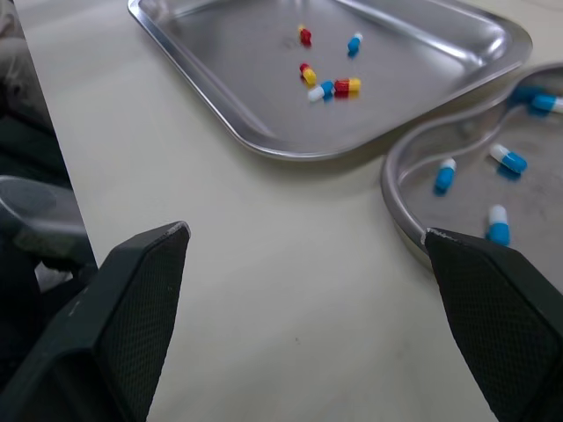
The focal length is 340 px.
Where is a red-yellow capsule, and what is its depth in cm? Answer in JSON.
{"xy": [343, 85], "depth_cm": 23.3}
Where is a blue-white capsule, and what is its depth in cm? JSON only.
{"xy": [508, 158], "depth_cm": 17.6}
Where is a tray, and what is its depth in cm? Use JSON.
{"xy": [427, 52], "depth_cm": 26.6}
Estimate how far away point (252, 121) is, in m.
0.226
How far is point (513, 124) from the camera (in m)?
0.199
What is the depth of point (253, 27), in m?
0.327
